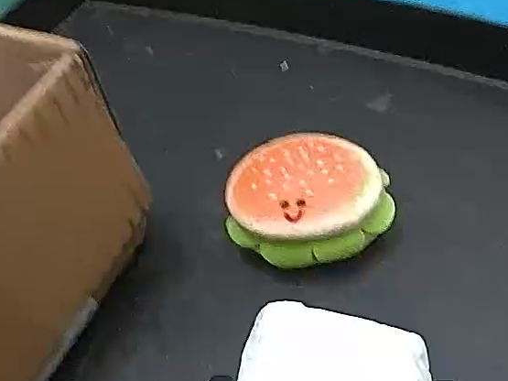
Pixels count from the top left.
the burger-shaped plush toy at 306,201 how wide
[centimetres] Number only.

6.0

Give me the range from the camera to the burger-shaped plush toy at 306,201. [centimetres] Number only.

24.5

